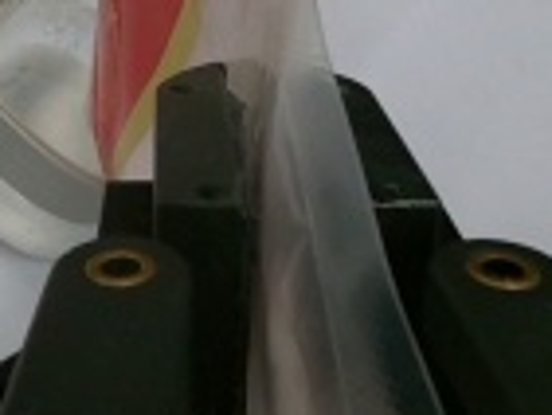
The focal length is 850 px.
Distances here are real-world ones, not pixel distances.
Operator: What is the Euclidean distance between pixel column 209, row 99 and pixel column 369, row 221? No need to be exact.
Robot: 3 cm.
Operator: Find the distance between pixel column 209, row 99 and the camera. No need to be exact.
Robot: 11 cm.
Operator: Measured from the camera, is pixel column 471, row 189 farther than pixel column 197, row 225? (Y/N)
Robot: Y.
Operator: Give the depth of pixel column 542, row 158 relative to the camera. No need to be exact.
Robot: 41 cm.
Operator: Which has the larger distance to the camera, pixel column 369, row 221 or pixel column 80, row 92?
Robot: Pixel column 80, row 92.
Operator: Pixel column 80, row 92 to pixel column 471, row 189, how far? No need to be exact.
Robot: 18 cm.
